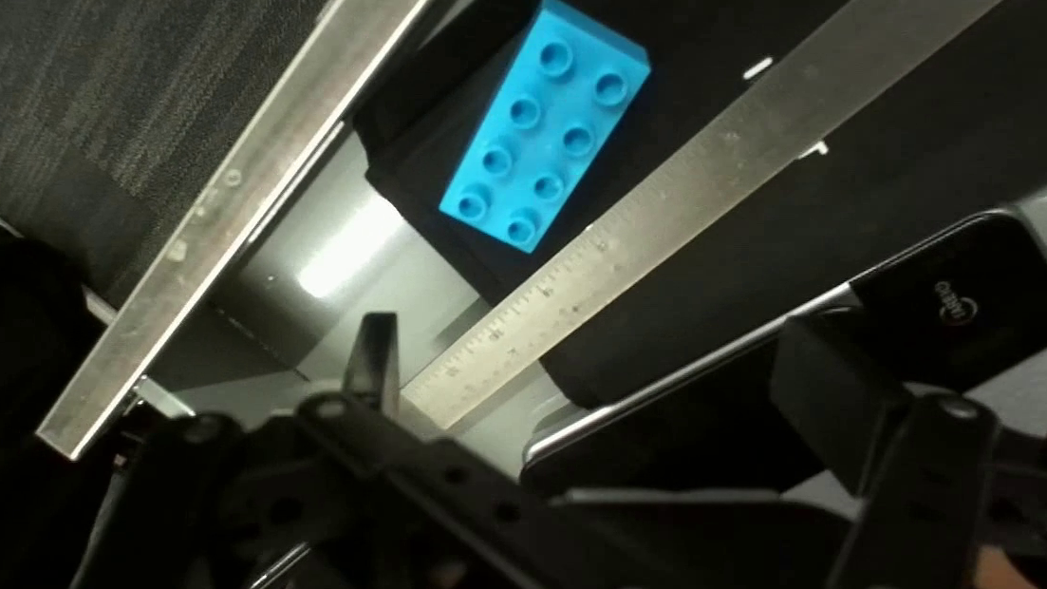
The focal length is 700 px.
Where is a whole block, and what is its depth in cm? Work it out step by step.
Position in the image: (545, 127)
Edge pixels: (492, 236), (602, 24)
Size in pixels = sqrt((602 - 492)^2 + (236 - 24)^2) = 239 px
Real size ≈ 6.9 cm
Distance from the camera = focal length * real size / size in pixels = 700 * 6.9 / 239 = 20.2 cm
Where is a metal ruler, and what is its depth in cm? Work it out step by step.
Position in the image: (660, 200)
Edge pixels: (694, 136), (743, 200)
Size in pixels = sqrt((743 - 694)^2 + (200 - 136)^2) = 81 px
Real size ≈ 2.6 cm
Distance from the camera = focal length * real size / size in pixels = 700 * 2.6 / 81 = 22.5 cm
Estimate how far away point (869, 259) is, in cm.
22.5
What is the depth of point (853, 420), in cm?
13.2
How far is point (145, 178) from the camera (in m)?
1.275
